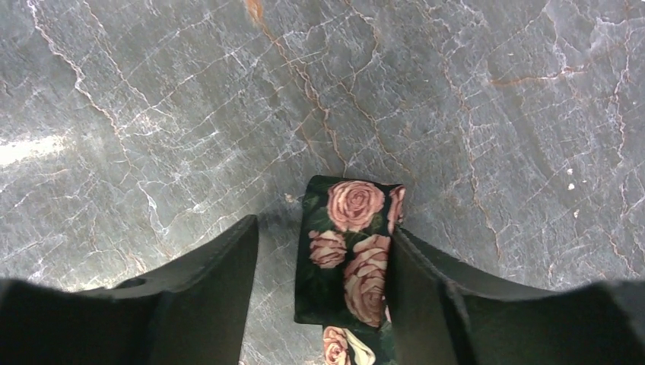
Q: Find the distance between the surface at (614, 42) and the camera. Reply in plain English.
A: 14.5 cm from the camera.
Q: Find the distance between the surface at (600, 265) and the camera. Reply in plain English.
A: 15.8 cm from the camera.
Q: Find the distance between the surface at (335, 157) and the camera. Reply in plain English.
A: 15.1 cm from the camera.
Q: Find the distance between the surface at (354, 66) and the camera. Reply in plain English.
A: 14.6 cm from the camera.
Q: Find the distance between the surface at (192, 80) and the camera. Reply in plain English.
A: 14.7 cm from the camera.
